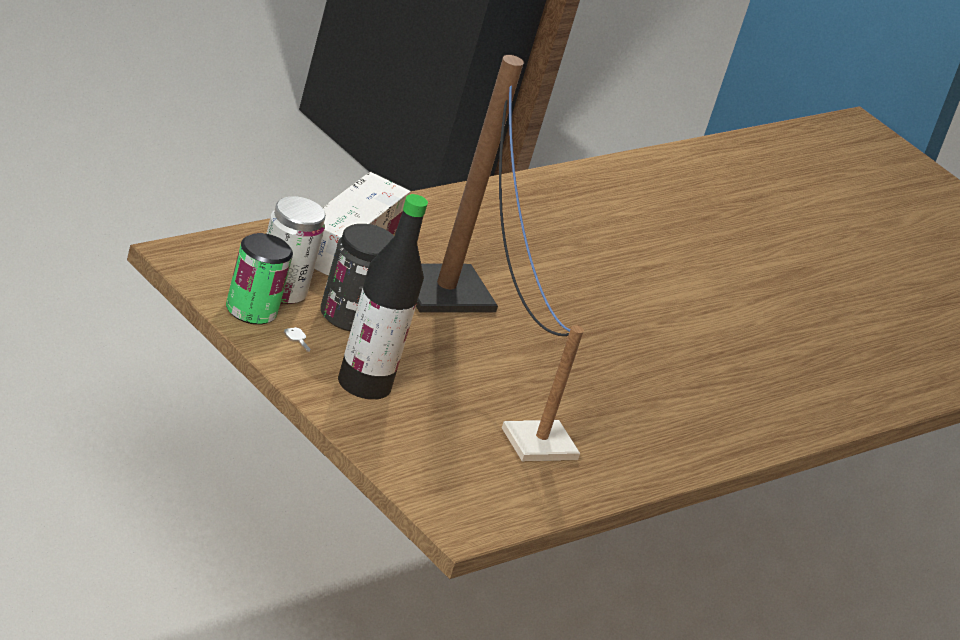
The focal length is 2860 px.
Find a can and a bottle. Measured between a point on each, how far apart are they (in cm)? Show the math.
Can: at (259, 278), depth ≈ 395.5 cm
Bottle: at (385, 309), depth ≈ 383.9 cm
Offset in the image plane ≈ 18.3 cm
Depth offset = 395.5 − 383.9 = 11.6 cm
Total distance = √(offset in the image plane² + depth offset²) = √(18.3² + 11.6²) = 21.7 cm
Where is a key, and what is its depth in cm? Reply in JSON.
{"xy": [296, 336], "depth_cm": 399.6}
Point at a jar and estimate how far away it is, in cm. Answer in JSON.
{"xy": [302, 239], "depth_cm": 400.1}
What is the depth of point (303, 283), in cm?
405.1
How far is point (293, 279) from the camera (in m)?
4.04
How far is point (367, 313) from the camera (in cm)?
385.4
